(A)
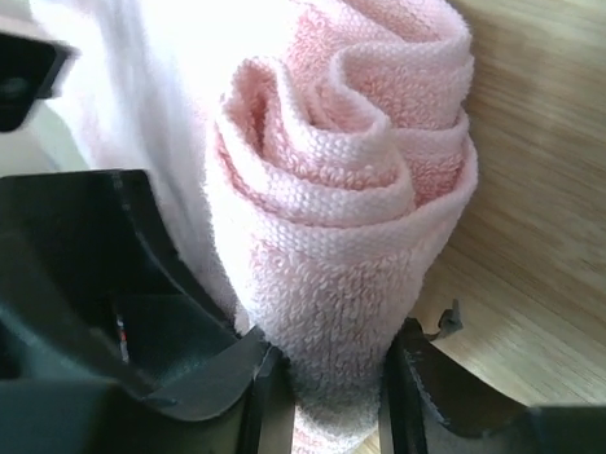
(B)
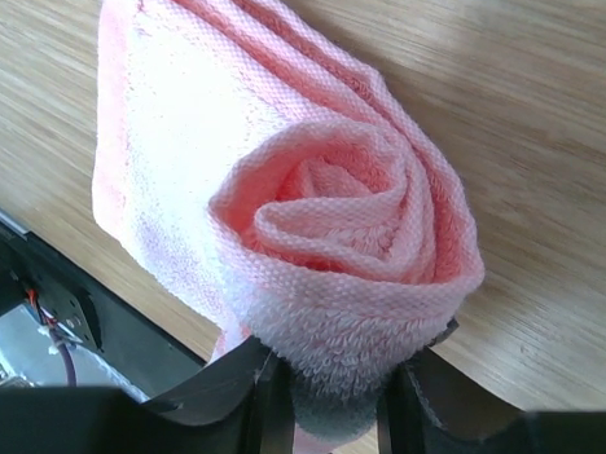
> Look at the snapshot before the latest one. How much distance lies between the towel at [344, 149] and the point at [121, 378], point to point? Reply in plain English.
The distance separating the towel at [344, 149] and the point at [121, 378] is roughly 4.1 inches.
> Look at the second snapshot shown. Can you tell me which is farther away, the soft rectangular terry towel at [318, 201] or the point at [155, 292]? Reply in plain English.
Between the point at [155, 292] and the soft rectangular terry towel at [318, 201], the one that lies farther from the camera is the point at [155, 292].
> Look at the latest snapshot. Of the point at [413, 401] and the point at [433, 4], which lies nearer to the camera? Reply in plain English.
Of the two, the point at [413, 401] and the point at [433, 4], the one nearest the camera is the point at [413, 401].
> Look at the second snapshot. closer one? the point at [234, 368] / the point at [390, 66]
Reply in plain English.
Comparing the point at [234, 368] and the point at [390, 66], the smaller distance from the camera belongs to the point at [234, 368].
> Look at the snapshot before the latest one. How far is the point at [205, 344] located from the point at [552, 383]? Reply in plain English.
The point at [205, 344] and the point at [552, 383] sit about 5.1 inches from each other.
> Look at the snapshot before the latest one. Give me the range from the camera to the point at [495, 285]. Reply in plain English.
Along the camera's viewing axis, the point at [495, 285] is 5.1 inches out.
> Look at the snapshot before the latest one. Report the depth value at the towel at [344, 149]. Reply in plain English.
As far as I can tell, the towel at [344, 149] is 3.8 inches from the camera.
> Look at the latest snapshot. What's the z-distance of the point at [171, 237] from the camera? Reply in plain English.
The distance from the camera to the point at [171, 237] is 7.8 inches.
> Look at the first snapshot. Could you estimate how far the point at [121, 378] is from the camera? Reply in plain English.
The distance between the lens and the point at [121, 378] is 6.1 inches.
